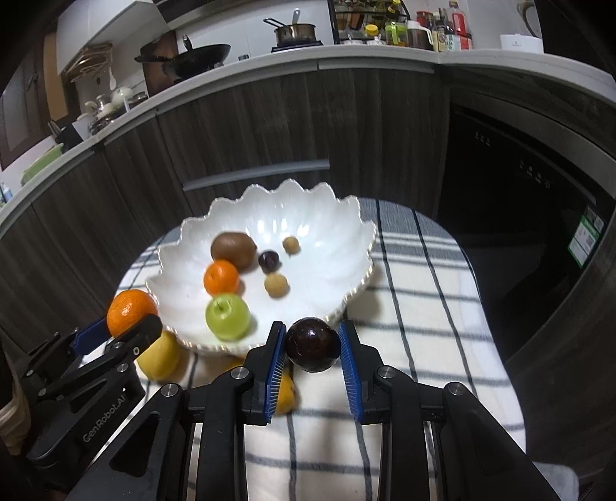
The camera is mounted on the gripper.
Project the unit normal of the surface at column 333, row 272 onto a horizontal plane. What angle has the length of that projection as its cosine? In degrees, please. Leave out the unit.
65
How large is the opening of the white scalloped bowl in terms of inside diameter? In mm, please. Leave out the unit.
268
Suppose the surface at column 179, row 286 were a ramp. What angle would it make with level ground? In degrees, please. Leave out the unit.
54
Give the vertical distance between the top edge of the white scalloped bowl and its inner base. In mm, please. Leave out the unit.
61
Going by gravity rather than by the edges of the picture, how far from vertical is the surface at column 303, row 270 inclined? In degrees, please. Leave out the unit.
88
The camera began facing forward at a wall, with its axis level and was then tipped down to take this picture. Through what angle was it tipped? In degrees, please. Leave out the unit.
40
